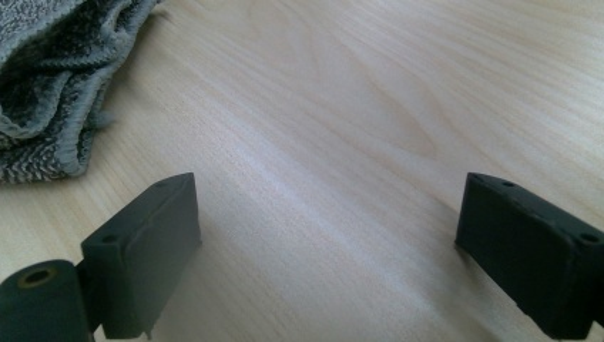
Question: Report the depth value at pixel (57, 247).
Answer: Approx. 10.2cm

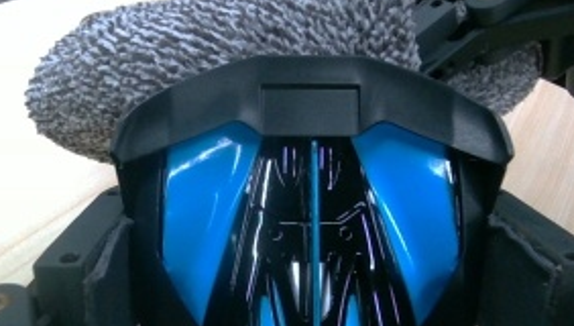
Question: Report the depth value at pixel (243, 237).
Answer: Approx. 7.0cm

